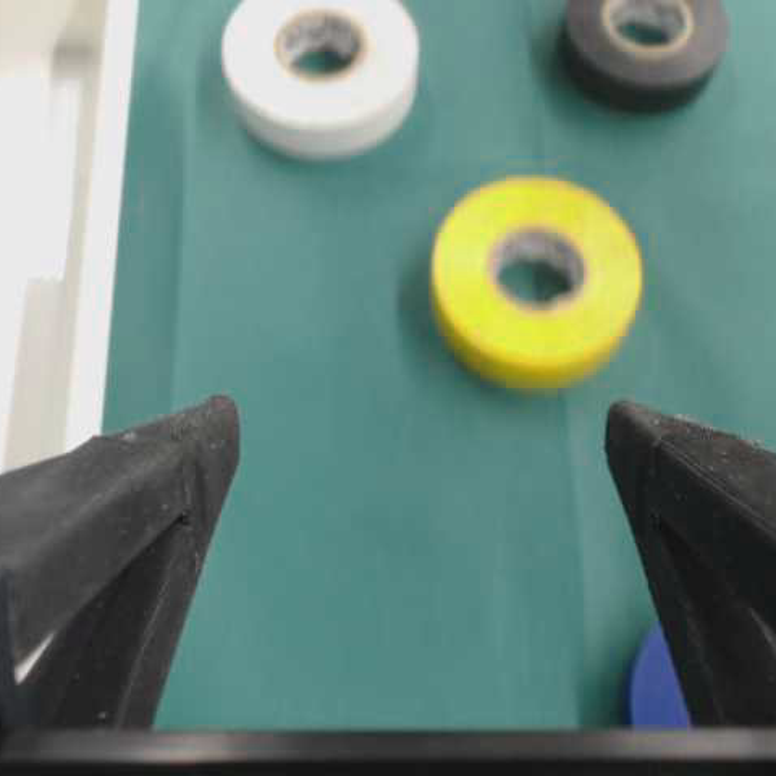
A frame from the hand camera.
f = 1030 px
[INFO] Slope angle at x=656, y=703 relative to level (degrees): 1
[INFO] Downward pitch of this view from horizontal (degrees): 66
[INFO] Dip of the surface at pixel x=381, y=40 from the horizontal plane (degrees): 2
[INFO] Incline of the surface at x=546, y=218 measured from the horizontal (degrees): 3
